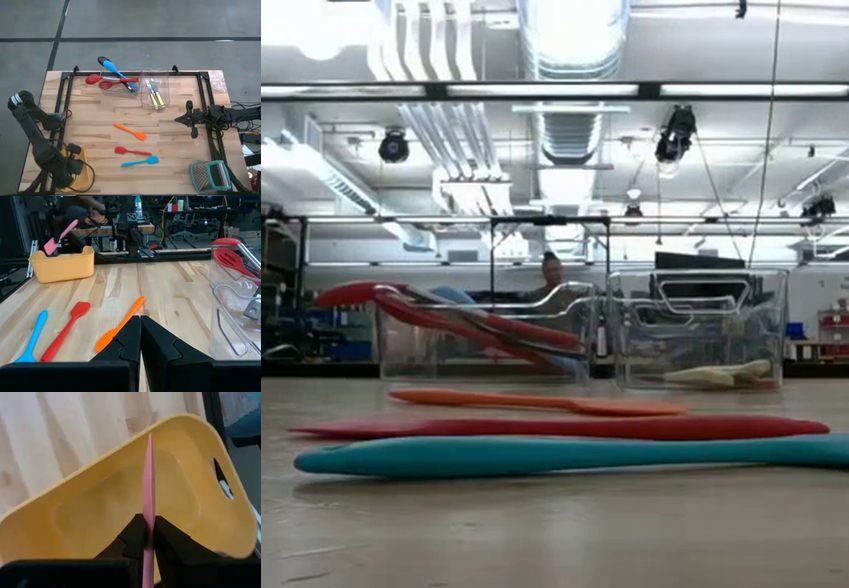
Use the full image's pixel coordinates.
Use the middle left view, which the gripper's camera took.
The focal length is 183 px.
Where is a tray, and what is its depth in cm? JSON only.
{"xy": [62, 267], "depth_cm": 57.7}
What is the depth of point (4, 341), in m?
0.346
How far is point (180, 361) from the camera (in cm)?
5.9
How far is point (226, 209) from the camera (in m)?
3.627
